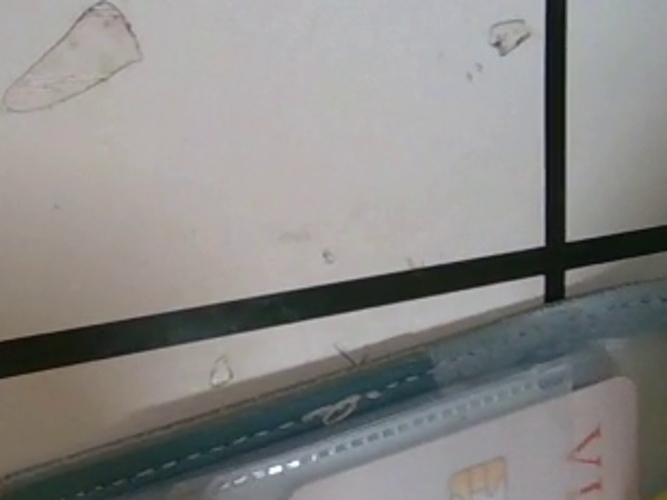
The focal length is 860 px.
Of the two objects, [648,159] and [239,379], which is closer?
[239,379]

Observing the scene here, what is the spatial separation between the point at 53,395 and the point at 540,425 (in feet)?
0.206

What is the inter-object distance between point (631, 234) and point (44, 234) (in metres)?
0.086

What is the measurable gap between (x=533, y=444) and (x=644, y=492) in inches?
1.00

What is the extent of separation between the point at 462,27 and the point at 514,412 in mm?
49

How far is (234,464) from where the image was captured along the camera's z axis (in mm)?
95

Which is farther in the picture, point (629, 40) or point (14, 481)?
point (629, 40)

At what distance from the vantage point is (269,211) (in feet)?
0.325

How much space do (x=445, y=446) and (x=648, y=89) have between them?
6.0cm

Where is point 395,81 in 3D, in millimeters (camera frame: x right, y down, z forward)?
(7, -20, 106)

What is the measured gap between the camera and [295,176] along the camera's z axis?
0.330 ft

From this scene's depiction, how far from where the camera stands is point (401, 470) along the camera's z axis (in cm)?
10.4

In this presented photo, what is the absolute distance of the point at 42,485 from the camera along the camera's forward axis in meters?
0.085

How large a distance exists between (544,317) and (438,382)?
0.74 inches

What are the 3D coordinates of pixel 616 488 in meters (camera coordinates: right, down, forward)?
(0.039, 0.033, 0.123)

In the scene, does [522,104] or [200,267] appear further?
[522,104]

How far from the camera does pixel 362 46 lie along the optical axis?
103mm

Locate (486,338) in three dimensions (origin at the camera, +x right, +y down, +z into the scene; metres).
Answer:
(0.019, 0.012, 0.115)

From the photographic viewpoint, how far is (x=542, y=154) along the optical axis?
12.1cm

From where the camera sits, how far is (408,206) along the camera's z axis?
0.360 feet

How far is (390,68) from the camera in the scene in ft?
0.348
